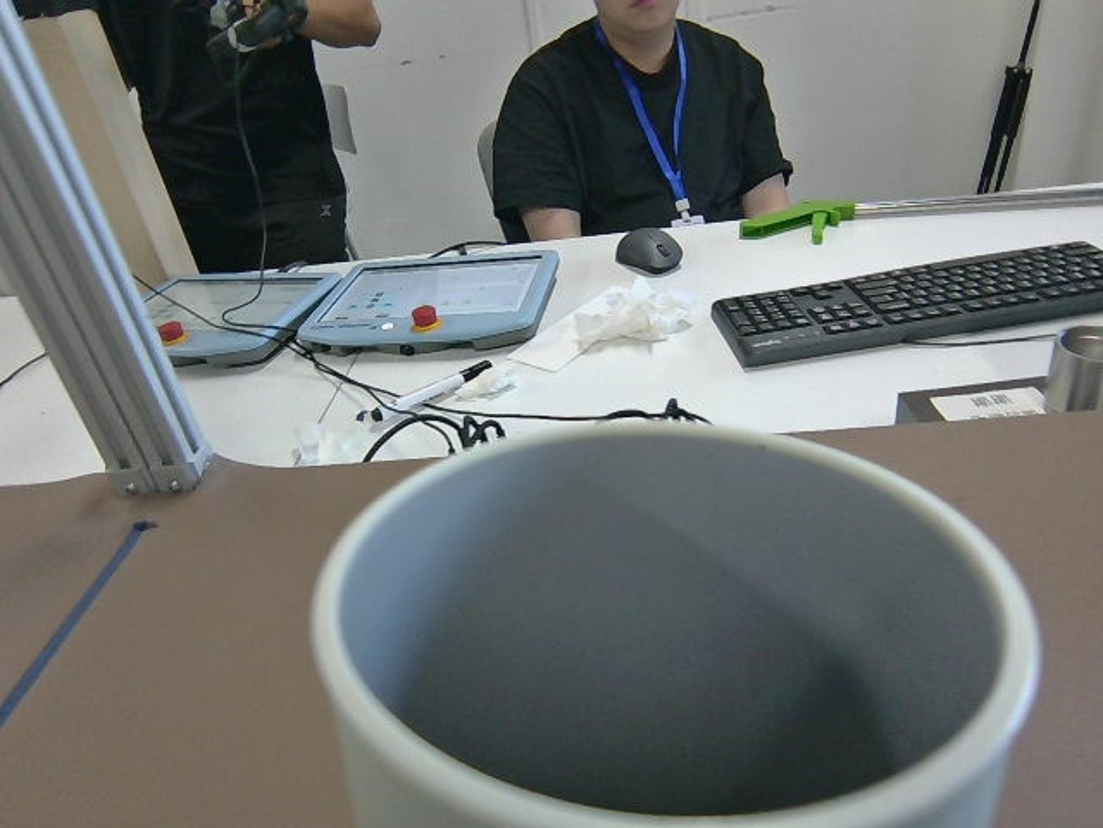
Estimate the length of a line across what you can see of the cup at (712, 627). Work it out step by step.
Actual size ≈ 8.8 cm
Edges: (312, 627), (1036, 627)
Size in pixels = 1036 - 312 = 724 px
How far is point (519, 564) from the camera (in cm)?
13.9
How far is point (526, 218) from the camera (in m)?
1.310
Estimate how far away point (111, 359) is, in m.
0.508
